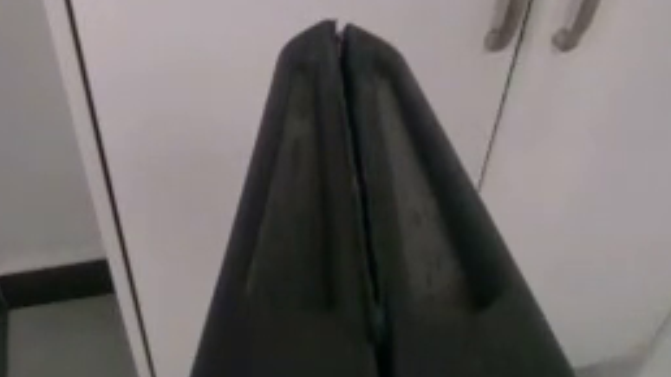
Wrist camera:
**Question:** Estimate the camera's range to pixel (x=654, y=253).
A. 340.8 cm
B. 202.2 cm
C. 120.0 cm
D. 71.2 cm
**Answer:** D

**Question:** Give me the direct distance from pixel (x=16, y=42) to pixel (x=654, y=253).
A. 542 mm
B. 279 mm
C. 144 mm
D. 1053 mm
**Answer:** A

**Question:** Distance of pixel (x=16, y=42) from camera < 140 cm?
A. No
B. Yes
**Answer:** B

